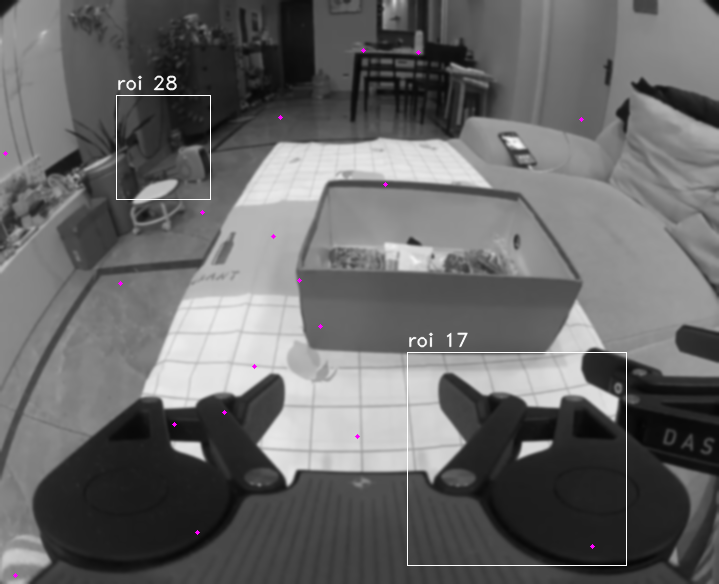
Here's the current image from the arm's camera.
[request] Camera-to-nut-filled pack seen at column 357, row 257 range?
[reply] 0.471 m.
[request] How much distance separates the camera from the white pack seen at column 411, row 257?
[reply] 0.417 m.
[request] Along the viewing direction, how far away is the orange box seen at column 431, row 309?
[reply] 0.327 m.
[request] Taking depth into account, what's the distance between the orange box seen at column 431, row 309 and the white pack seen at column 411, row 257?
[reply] 0.110 m.
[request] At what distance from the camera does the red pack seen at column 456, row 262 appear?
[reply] 0.423 m.
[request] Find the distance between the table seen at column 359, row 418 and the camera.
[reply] 0.316 m.
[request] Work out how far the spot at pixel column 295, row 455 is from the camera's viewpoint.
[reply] 0.285 m.
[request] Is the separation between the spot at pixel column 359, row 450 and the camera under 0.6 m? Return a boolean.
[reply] True
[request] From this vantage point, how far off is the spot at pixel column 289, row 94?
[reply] 4.584 m.
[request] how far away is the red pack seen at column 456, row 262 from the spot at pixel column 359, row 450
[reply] 0.263 m.
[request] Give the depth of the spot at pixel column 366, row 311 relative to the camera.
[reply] 0.332 m.
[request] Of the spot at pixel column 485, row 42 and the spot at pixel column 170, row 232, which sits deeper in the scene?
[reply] The spot at pixel column 485, row 42.
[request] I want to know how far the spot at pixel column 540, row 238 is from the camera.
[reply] 0.393 m.
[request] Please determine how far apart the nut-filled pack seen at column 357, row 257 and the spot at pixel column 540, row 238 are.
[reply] 0.255 m.
